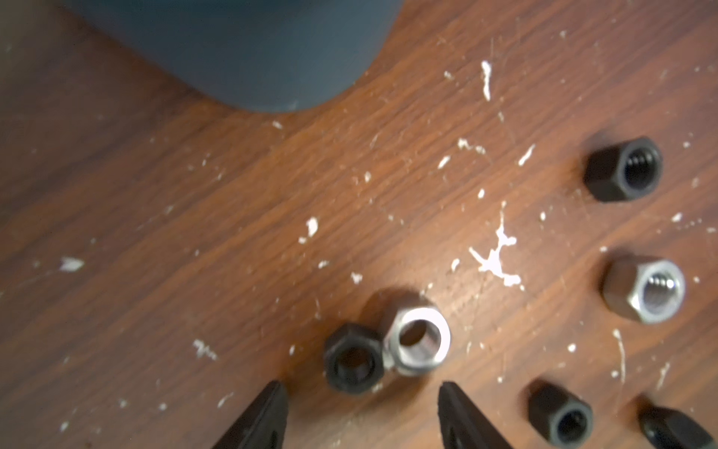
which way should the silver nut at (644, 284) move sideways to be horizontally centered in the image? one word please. left
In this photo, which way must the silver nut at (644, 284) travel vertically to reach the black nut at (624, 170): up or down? up
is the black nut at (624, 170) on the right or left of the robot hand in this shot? right
